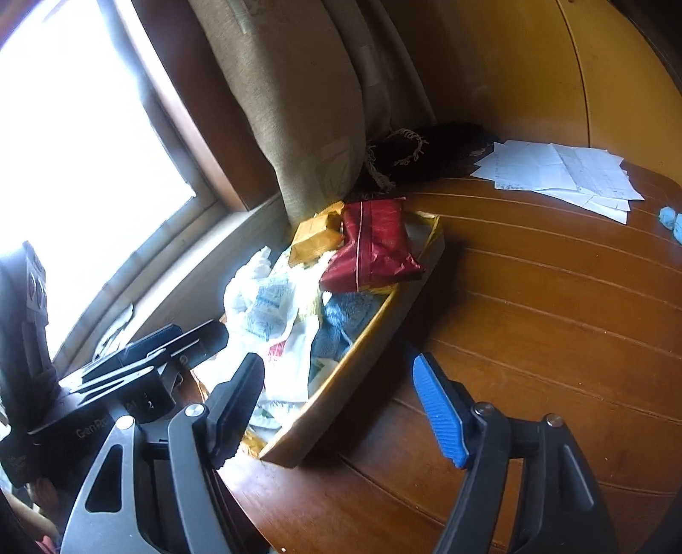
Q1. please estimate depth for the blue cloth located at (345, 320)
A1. 22 cm

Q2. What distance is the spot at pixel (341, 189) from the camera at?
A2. 40 cm

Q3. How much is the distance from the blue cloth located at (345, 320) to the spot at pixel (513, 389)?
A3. 15 cm

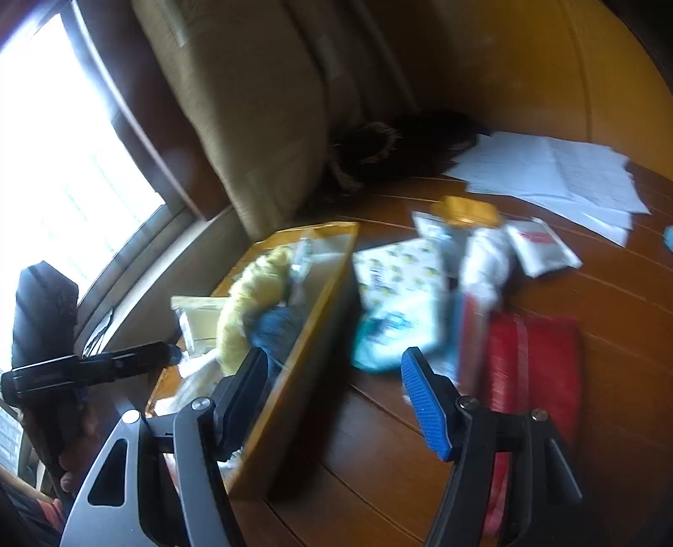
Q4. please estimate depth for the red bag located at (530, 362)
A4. 13 cm

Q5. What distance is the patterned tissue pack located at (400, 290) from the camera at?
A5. 21 cm

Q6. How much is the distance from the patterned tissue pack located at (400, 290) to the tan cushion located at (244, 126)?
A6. 28 cm

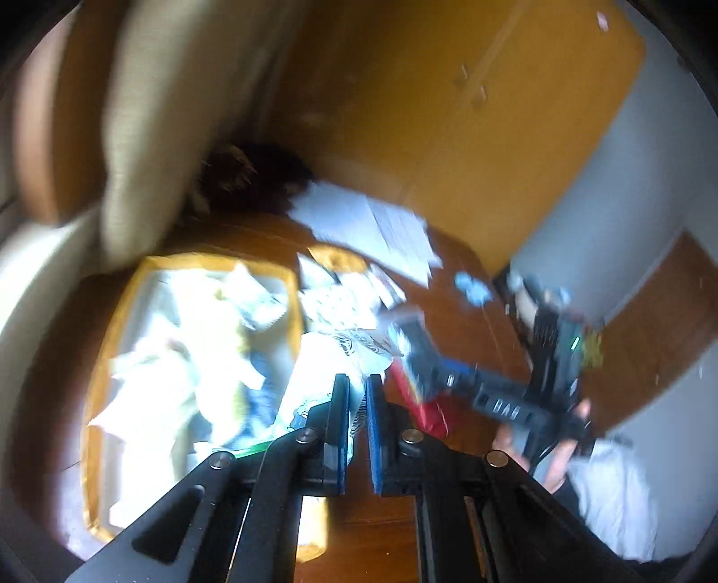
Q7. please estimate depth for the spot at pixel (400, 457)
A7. 7 cm

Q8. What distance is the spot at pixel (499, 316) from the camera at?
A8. 58 cm

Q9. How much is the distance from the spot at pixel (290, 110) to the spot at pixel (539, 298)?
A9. 129 cm

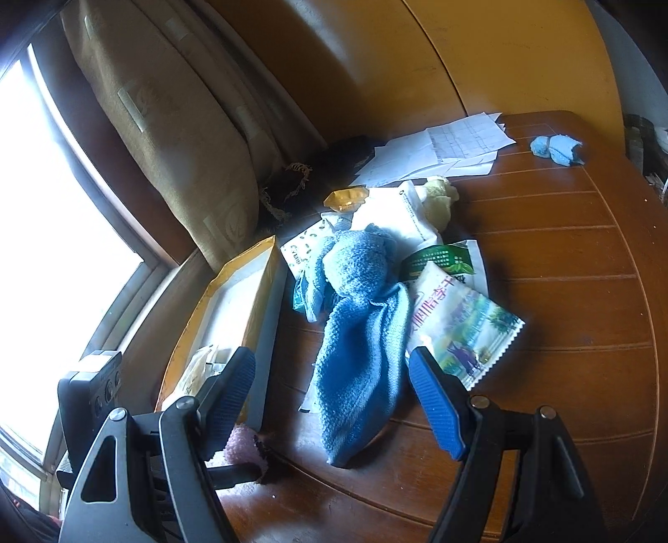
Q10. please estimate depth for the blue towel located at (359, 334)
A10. 18 cm

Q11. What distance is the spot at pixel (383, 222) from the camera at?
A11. 23 cm

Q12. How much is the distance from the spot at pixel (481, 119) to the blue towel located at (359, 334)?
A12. 53 cm

